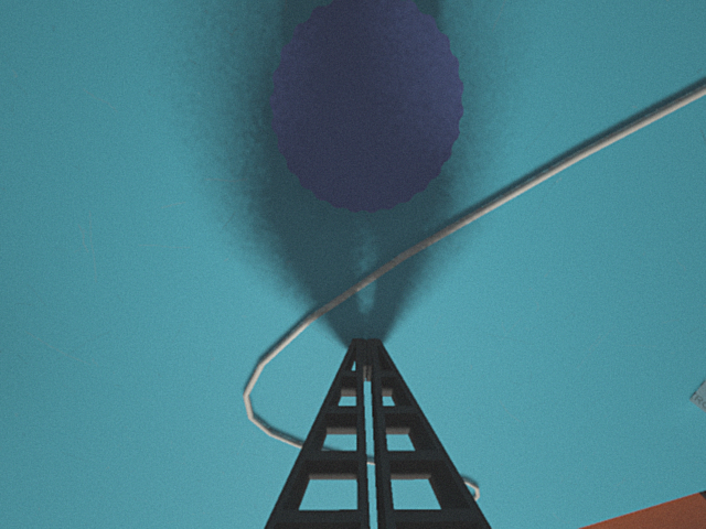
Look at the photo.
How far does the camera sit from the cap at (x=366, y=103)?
7.5 cm.
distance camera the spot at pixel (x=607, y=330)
15.1 cm.
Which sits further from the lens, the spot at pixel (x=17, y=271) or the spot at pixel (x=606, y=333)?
The spot at pixel (x=606, y=333).
